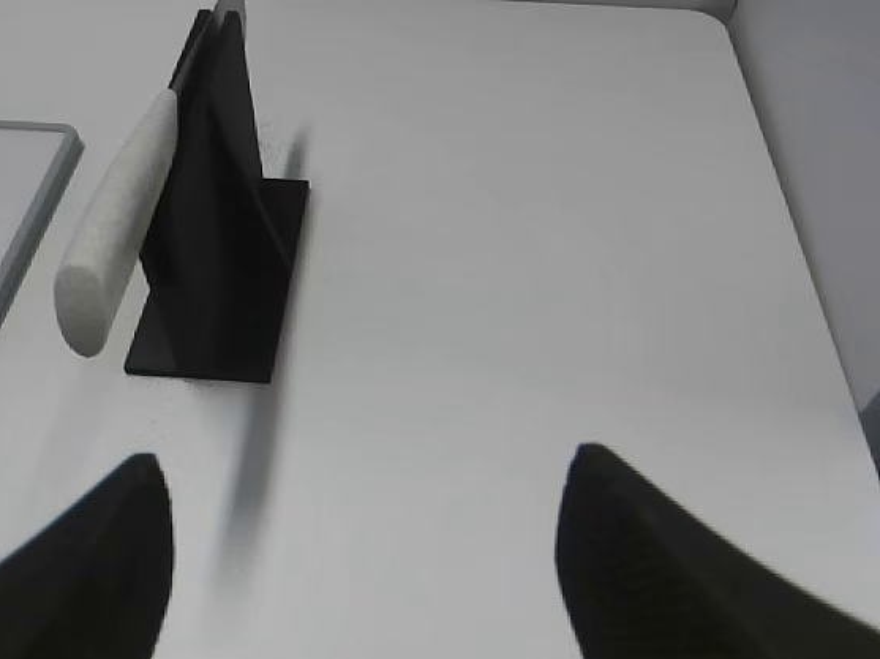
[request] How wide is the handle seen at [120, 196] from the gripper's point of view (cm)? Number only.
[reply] 2.3
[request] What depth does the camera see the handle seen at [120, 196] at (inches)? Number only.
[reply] 11.2
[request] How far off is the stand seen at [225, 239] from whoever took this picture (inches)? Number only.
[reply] 16.0
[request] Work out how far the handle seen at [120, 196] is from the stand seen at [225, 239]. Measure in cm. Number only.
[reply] 12.2
